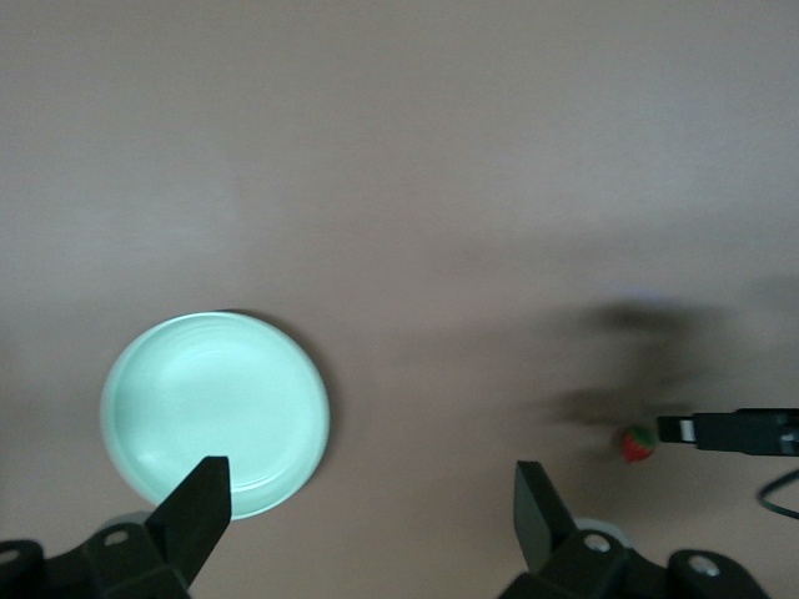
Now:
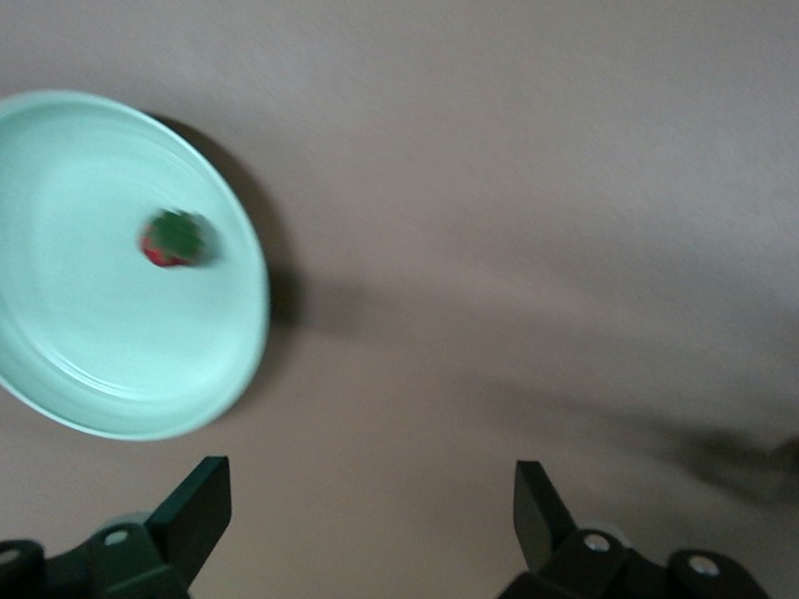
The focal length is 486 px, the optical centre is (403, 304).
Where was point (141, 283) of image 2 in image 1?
[239, 410]
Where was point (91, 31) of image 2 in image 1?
[174, 279]
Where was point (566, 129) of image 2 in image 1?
[446, 237]
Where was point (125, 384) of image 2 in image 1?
[246, 480]
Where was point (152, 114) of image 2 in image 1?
[220, 310]
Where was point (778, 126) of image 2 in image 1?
[547, 199]
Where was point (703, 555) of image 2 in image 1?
on the gripper
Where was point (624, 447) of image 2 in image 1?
[556, 394]
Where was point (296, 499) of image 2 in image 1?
[378, 515]
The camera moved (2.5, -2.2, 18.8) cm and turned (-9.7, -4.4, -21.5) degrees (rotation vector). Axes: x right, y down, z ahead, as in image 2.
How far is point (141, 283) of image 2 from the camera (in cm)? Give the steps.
In image 1: (239, 410)
Lens distortion: small
With the camera's turn undone = (239, 410) rotated by (9.7, 4.4, 21.5) degrees = (269, 269)
Parallax in x = 269 - 141 = 128 px
Pixels from centre = 269 - 403 = -134 px
Depth = (focal length * move right - pixels from centre * move ahead) / parallax = (486 * 2.5 - (-134) * 18.8) / 128 = (1215 - (-2519.2)) / 128 = 3734.2 / 128 = 29.2 cm
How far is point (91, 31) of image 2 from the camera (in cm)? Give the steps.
In image 1: (174, 279)
Lens distortion: small
With the camera's turn undone = (174, 279) rotated by (9.7, 4.4, 21.5) degrees = (250, 122)
Parallax in x = 250 - 91 = 159 px
Pixels from centre = 250 - 403 = -153 px
Depth = (focal length * move right - pixels from centre * move ahead) / parallax = (486 * 2.5 - (-153) * 18.8) / 159 = (1215 - (-2876.4)) / 159 = 4091.4 / 159 = 25.7 cm
